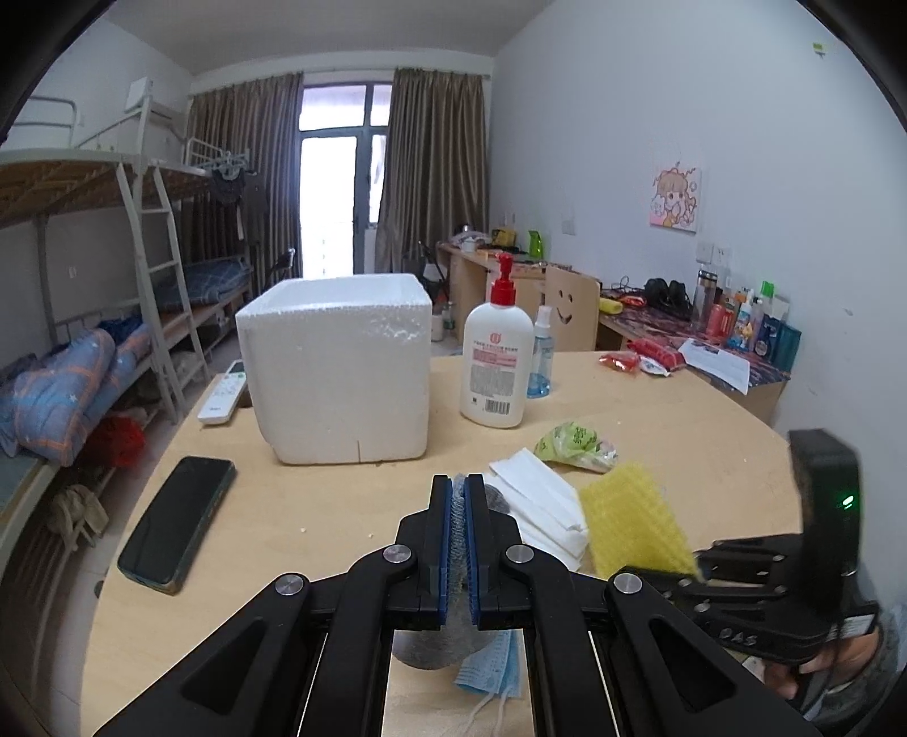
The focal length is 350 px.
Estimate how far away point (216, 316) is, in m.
2.421
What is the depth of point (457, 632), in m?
0.103
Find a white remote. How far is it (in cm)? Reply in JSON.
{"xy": [224, 392], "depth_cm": 41.3}
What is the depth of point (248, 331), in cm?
25.6
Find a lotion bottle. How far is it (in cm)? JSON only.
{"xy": [497, 363], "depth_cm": 38.1}
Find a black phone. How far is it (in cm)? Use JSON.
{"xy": [179, 522], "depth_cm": 22.2}
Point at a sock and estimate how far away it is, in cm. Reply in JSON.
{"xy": [437, 649], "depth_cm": 10.3}
